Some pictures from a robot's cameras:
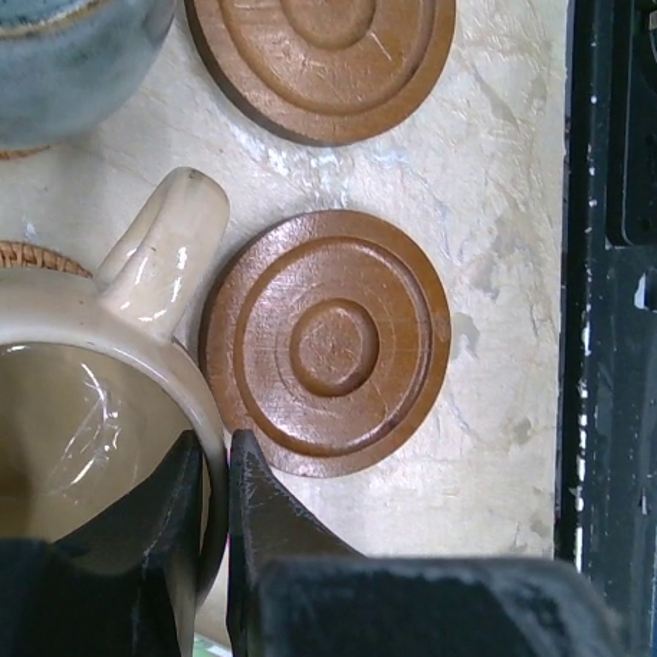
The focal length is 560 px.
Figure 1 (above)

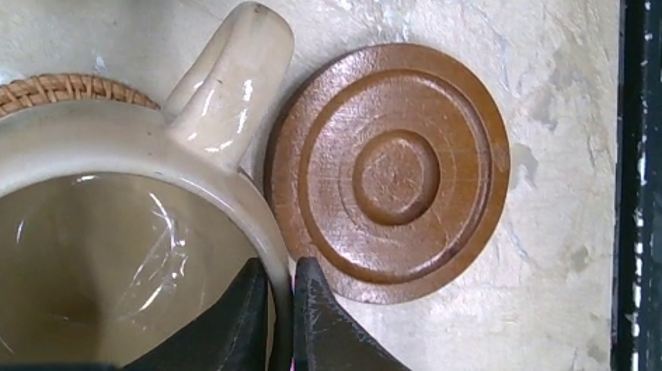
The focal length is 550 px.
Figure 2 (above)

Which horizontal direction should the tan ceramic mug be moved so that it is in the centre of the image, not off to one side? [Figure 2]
Right.
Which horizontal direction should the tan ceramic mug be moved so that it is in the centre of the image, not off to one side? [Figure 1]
Right.
